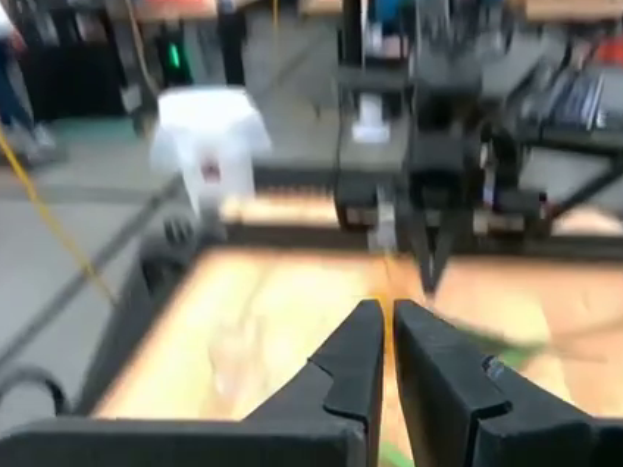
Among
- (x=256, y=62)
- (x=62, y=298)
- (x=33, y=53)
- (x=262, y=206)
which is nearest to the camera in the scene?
(x=262, y=206)

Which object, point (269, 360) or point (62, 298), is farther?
point (62, 298)

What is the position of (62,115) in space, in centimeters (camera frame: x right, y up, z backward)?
(-203.0, 96.6, -404.4)

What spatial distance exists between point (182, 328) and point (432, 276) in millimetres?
387

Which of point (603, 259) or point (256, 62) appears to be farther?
point (256, 62)

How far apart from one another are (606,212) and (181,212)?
2250mm

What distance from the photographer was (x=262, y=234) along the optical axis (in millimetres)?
830

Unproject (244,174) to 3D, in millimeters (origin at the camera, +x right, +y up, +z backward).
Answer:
(-348, 313, -2556)

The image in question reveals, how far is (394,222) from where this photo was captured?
1.451 ft

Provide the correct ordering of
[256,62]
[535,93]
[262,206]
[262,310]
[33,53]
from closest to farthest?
[262,310], [262,206], [535,93], [33,53], [256,62]

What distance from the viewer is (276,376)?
574 mm

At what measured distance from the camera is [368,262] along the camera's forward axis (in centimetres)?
76.0

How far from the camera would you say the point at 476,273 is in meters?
0.709

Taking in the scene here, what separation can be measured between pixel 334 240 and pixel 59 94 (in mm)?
3950

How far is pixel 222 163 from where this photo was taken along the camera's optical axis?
251.2 cm

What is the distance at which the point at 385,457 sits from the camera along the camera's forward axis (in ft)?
1.530

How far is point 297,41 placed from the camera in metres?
4.729

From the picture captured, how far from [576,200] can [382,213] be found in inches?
15.29

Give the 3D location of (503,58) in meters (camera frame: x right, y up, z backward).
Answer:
(0.169, 0.155, -0.411)

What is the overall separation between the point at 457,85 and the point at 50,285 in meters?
2.245

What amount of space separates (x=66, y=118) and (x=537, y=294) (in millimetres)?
4240

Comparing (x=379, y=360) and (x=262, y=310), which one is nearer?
(x=379, y=360)

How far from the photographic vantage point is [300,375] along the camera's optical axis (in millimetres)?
70
